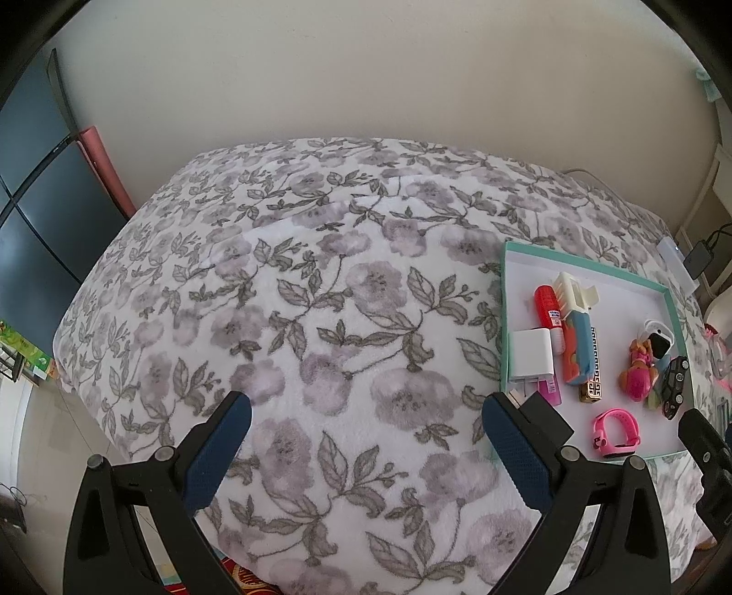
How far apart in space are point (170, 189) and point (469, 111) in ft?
2.346

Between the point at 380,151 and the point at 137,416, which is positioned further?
the point at 380,151

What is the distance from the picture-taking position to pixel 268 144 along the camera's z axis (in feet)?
1.871

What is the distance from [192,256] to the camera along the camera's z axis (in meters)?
0.374

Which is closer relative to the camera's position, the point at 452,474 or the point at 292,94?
the point at 452,474

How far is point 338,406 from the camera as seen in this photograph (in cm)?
23.9

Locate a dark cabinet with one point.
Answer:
(32,206)

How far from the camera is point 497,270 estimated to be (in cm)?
29.8

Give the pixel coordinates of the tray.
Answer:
[508,321]

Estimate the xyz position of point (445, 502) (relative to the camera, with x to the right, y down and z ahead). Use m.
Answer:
(0.066, 0.152, 0.184)

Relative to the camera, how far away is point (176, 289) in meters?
0.342

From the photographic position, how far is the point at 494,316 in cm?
26.8

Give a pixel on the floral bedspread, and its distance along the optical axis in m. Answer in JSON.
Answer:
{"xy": [320, 298], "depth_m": 0.303}

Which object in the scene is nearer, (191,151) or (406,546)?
(406,546)

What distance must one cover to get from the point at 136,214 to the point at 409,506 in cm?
82.2

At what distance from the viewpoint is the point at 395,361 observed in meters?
0.256

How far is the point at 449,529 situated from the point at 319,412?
0.504 ft

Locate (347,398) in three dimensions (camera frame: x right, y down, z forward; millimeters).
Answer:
(-16, 74, 242)

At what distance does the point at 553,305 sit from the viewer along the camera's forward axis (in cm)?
24.1

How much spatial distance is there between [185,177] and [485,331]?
29.97 inches
